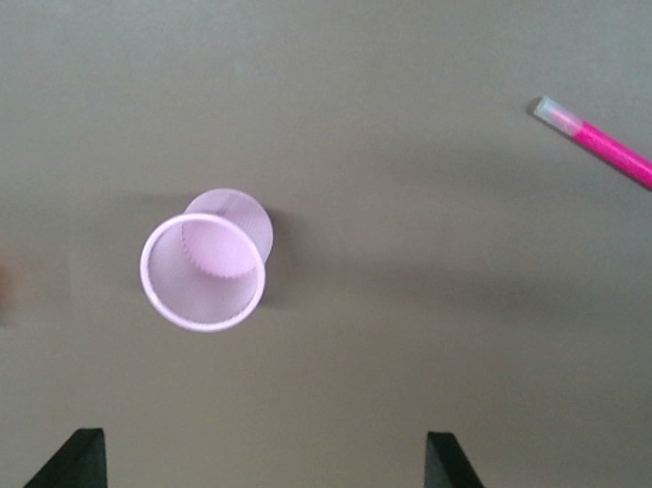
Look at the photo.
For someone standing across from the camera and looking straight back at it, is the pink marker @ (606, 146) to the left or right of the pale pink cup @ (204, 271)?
left
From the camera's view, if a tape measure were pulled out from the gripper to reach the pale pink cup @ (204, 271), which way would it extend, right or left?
left
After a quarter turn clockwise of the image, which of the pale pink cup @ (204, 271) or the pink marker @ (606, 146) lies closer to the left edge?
the pale pink cup
